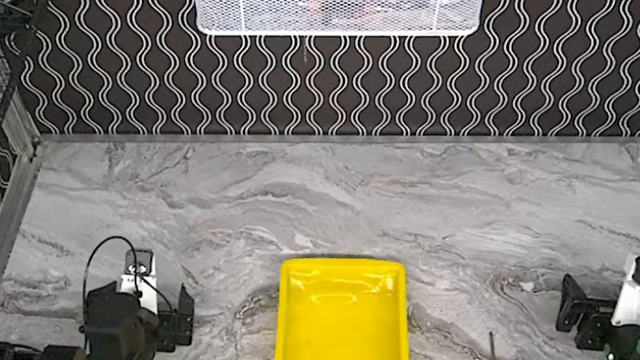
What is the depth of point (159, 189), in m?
1.158
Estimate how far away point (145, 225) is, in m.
1.109
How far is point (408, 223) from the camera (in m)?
1.117
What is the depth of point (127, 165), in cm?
119.4
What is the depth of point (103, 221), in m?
1.121
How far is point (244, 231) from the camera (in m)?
1.101
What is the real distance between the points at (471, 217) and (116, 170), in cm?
61.5
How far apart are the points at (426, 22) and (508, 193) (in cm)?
36.9
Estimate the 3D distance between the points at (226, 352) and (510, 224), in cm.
50.2
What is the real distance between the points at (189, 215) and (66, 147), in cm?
29.1
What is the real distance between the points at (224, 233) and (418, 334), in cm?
34.8
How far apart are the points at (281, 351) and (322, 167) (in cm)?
40.5
